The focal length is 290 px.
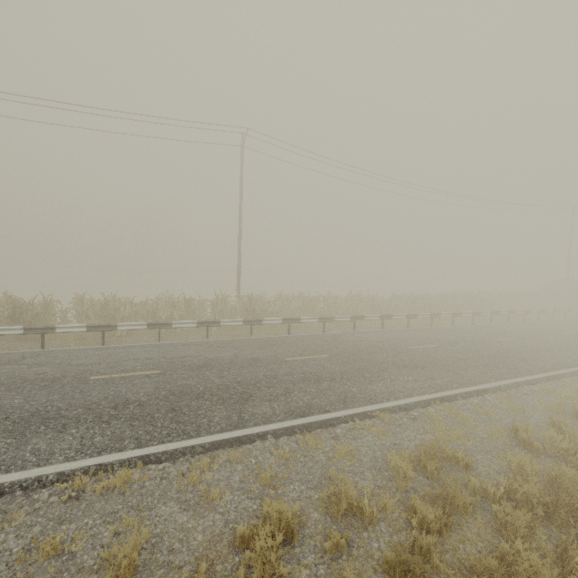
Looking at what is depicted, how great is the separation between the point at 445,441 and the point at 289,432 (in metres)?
3.37

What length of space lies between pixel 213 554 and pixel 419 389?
6.93 metres

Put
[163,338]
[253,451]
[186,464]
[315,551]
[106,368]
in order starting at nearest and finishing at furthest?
[315,551] → [186,464] → [253,451] → [106,368] → [163,338]

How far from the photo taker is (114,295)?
54.6 ft

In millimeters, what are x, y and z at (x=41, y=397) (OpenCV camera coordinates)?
(-5833, 2562, 6866)

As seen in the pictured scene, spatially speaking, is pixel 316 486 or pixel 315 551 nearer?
pixel 315 551

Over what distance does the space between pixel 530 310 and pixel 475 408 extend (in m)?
20.3

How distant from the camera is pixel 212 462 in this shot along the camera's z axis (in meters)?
5.32

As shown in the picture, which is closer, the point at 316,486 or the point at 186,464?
the point at 316,486

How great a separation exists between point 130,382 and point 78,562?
476cm

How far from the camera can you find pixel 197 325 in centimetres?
1276

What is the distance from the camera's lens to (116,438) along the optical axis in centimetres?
562

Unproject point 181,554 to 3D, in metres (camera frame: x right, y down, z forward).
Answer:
(-1.36, 3.36, 3.67)

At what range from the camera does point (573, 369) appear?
11346mm

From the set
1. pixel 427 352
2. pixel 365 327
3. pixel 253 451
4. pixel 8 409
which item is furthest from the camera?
pixel 365 327

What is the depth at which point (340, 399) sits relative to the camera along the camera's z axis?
7.72m

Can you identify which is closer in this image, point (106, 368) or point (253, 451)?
point (253, 451)

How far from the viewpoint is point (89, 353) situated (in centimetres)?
1016

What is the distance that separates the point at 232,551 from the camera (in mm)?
3747

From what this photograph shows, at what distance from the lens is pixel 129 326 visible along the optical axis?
11749 millimetres

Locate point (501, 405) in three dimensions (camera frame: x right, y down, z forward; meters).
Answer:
(5.97, 3.28, 8.14)
